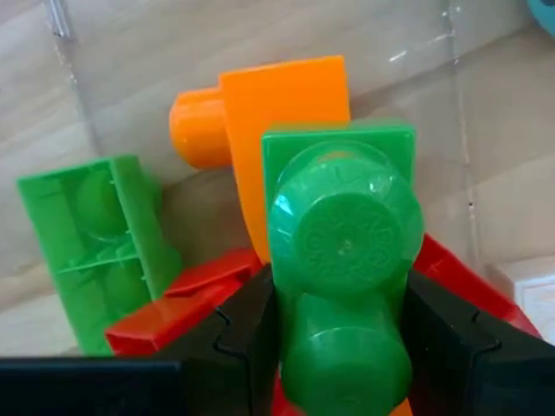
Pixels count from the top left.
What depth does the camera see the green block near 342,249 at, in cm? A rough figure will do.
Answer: 7 centimeters
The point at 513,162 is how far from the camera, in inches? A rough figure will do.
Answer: 6 inches
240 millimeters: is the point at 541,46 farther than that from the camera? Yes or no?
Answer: No
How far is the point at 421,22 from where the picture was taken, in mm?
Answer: 136 millimeters
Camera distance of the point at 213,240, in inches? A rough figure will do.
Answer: 6 inches
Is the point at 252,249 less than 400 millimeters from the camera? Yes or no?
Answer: Yes
